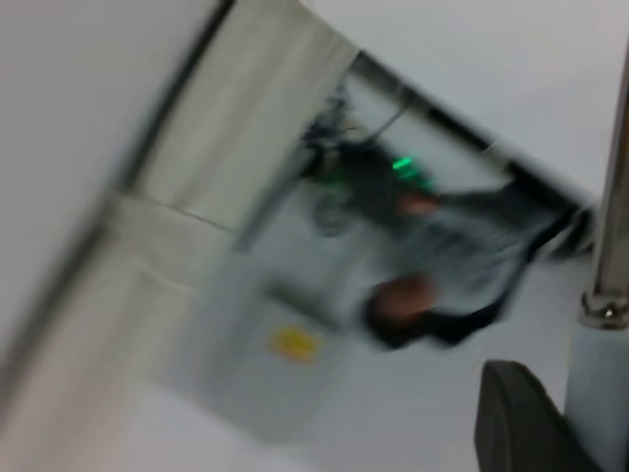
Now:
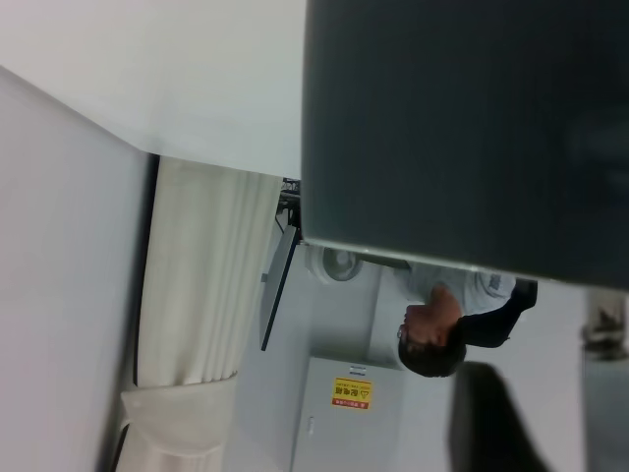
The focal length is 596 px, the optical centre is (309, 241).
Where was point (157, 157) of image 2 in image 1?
out of view
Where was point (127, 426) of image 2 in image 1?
[110, 230]
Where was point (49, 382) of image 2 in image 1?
[79, 121]
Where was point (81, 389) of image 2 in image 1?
[93, 159]
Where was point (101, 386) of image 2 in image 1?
[107, 175]
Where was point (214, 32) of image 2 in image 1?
out of view
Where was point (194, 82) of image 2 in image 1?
out of view
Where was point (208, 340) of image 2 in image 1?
[223, 180]
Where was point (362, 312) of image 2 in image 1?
[327, 273]
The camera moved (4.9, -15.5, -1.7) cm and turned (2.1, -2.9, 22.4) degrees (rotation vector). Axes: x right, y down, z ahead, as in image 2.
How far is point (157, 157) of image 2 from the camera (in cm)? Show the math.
Match in image 1: out of view, so can't triangulate
Estimated depth ≈ 86.4 cm
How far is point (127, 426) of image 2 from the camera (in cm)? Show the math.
Match in image 1: (110, 230)
Lens distortion: small
Corrected for the turn = (110, 230) rotated by (-2.1, 2.9, -22.4) degrees = (157, 321)
Disparity in y = 321 − 426 = -105 px
Pixels from centre = 321 − 241 = 80 px
Depth = (focal length × move down − pixels from centre × move ahead) / disparity = (596 × (-15.5) − 80 × (-1.7)) / (-105) = (-9238 − (-136)) / (-105) = -9102 / (-105) = 86.7 cm
